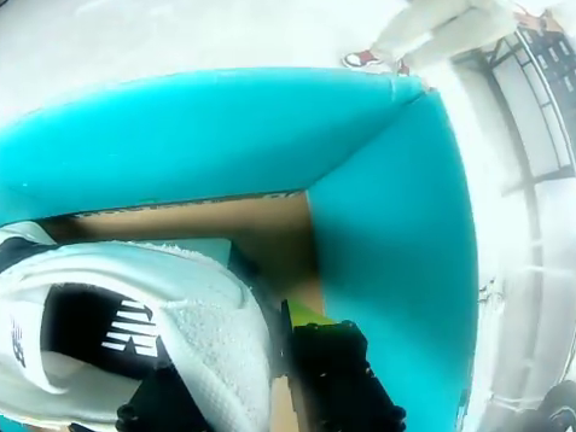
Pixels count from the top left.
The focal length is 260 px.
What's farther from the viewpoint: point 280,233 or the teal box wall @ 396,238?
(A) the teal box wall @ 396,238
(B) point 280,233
(B)
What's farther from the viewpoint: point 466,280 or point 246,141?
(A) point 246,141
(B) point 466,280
(A)
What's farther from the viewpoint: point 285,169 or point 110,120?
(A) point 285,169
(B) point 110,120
(A)
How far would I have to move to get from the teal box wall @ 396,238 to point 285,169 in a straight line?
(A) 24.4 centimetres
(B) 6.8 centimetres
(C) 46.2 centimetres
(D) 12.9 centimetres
(B)
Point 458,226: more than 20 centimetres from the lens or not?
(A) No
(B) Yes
(A)
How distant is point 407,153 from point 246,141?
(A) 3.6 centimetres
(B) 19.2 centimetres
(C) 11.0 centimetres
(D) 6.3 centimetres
(D)
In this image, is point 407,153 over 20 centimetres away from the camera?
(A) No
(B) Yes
(A)
